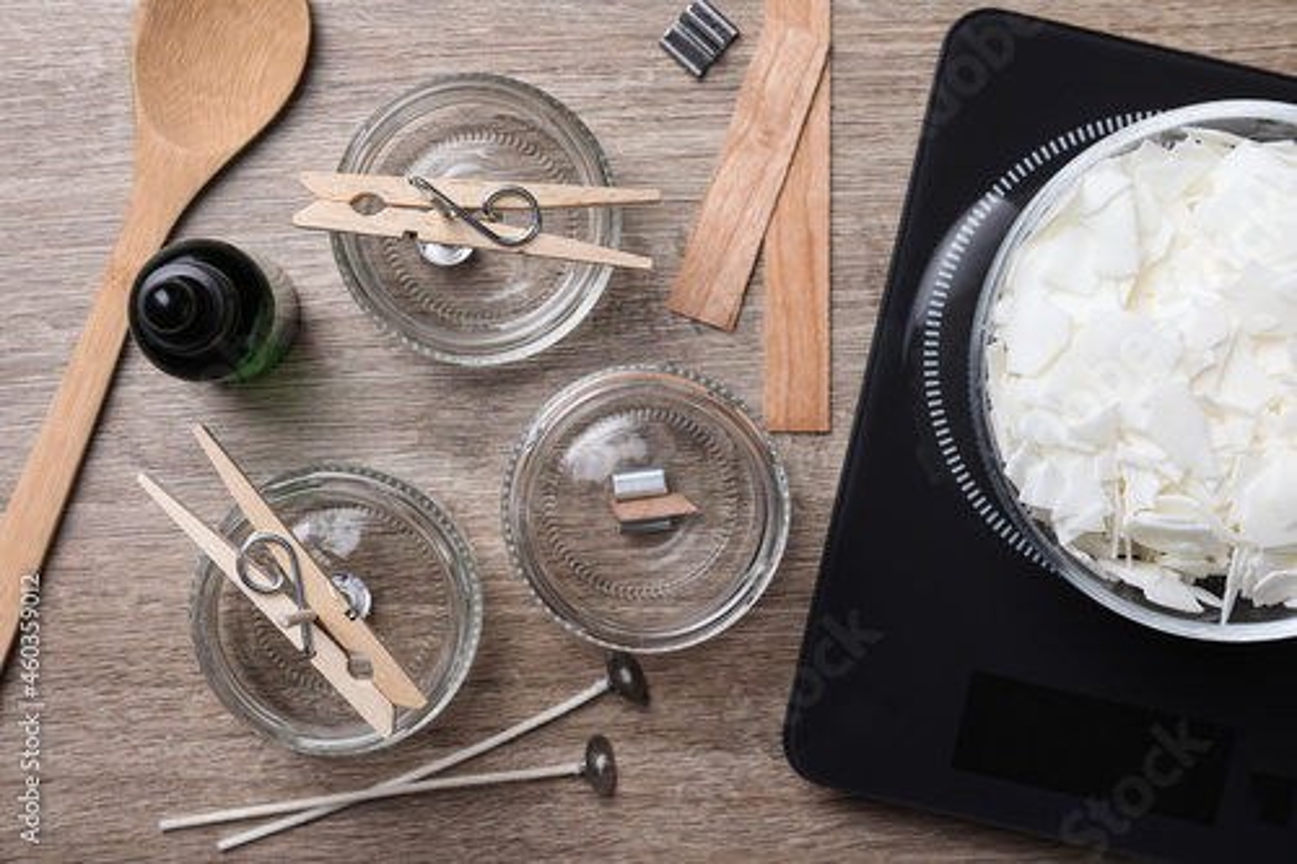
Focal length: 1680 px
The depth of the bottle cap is 32.7 centimetres.
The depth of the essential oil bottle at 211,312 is 33.0 centimetres.
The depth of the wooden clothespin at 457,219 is 33.9 centimetres.
